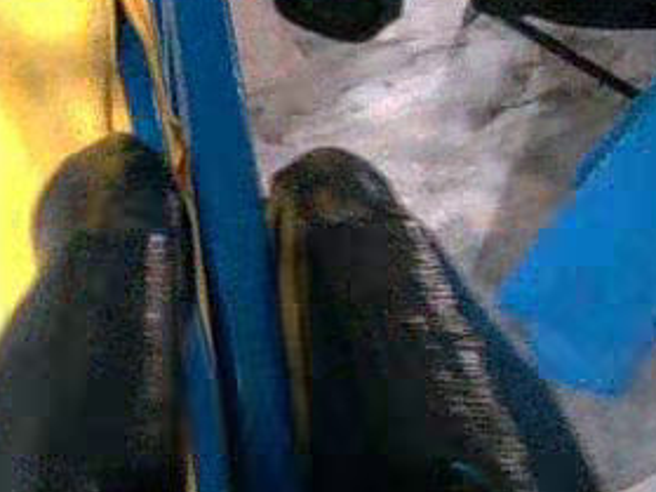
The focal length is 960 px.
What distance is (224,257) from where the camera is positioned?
7.9cm

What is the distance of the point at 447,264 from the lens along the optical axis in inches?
3.20

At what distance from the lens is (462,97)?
1.211m

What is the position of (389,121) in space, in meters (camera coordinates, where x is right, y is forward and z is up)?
(0.071, 1.163, 0.153)

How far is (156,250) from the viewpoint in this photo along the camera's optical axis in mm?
73

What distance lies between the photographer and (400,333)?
0.069 metres

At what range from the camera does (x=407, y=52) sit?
48.62 inches

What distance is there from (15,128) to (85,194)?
0.073 m

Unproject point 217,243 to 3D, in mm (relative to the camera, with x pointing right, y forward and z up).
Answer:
(-9, 79, 0)

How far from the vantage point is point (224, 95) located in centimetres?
8.0

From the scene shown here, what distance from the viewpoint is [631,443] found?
40.20 inches

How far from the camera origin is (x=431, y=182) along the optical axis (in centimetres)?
112.7

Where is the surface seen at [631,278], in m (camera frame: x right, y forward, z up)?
(0.238, 0.811, -0.024)
